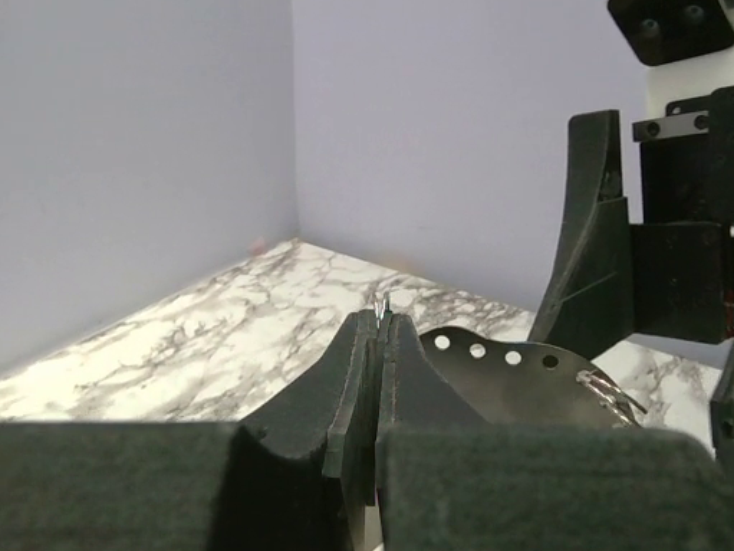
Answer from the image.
Query: The spot at pixel x=721, y=281 closer than 0.12 m to the lens?
A) No
B) Yes
Result: A
Query: Give me the depth of the spot at pixel x=7, y=246.
A) 1.195 m
B) 0.638 m
C) 2.239 m
D) 0.341 m
Result: B
Query: What's the camera depth reading for the spot at pixel x=402, y=135?
A) 1.279 m
B) 0.864 m
C) 1.895 m
D) 0.583 m
Result: B
Query: Seen from the camera, which is farther off, the spot at pixel x=458, y=364 or the spot at pixel x=79, y=226?
A) the spot at pixel x=79, y=226
B) the spot at pixel x=458, y=364
Result: A
Query: Can you tell if the spot at pixel x=415, y=251 is more than 1.5 m away from the camera?
A) No
B) Yes
Result: A
Query: Any idea how far the spot at pixel x=402, y=135 is from the spot at pixel x=718, y=99?
A) 0.688 m
B) 1.953 m
C) 1.379 m
D) 0.974 m
Result: A
Query: Along the viewing direction, how far away is the spot at pixel x=718, y=99?
A) 0.197 m
B) 0.686 m
C) 0.368 m
Result: A
